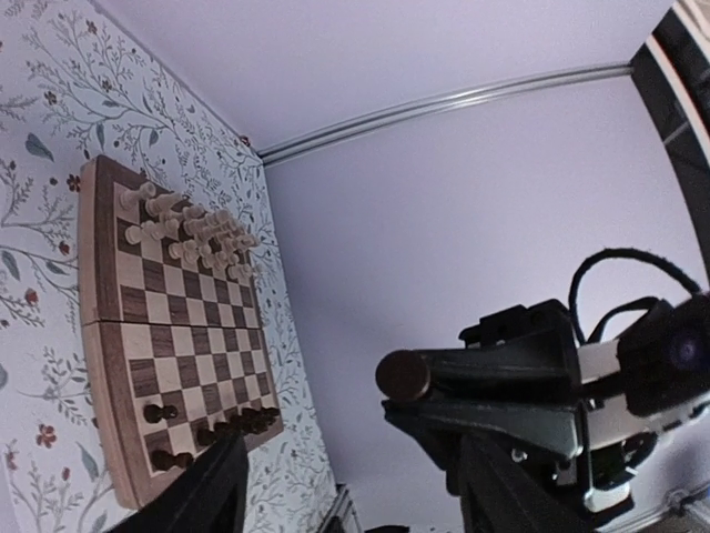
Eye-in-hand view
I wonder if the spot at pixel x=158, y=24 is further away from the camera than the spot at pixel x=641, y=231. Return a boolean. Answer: False
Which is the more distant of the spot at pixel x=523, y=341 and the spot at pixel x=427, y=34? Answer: The spot at pixel x=427, y=34.
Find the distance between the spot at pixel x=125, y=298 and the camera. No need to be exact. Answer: About 0.26 m.
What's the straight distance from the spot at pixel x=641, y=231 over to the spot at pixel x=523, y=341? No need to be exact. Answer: About 0.76 m.
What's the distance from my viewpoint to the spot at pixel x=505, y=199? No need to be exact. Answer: About 0.72 m.
